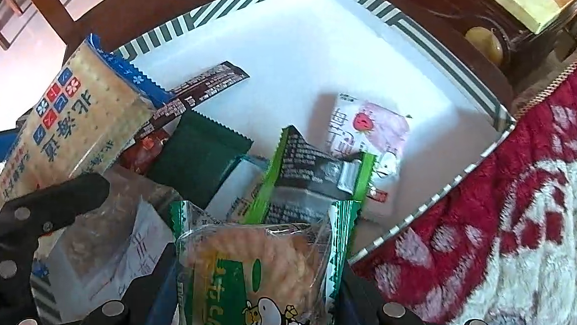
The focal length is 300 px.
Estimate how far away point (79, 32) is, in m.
0.310
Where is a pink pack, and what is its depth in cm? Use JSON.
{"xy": [369, 133], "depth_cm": 17.5}
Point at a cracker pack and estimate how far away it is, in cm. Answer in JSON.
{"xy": [78, 123], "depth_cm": 12.3}
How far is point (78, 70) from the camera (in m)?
0.128
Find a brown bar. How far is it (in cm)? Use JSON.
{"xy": [201, 94], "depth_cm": 20.4}
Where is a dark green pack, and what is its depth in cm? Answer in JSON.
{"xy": [201, 153], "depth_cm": 18.1}
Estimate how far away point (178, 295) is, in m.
0.103
